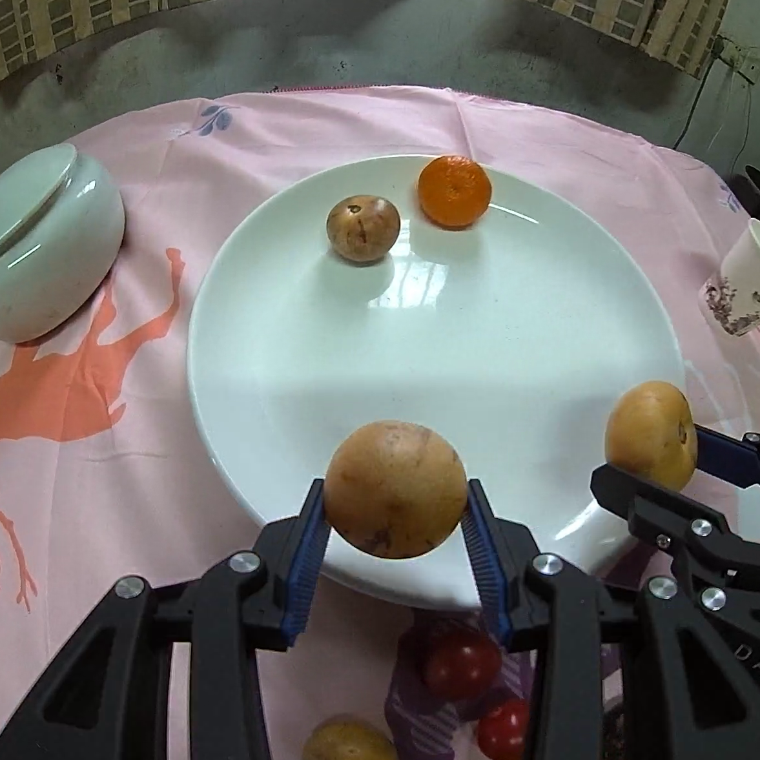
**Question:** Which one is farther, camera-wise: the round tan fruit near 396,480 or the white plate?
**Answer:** The white plate.

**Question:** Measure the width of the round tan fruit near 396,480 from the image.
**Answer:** 0.039m.

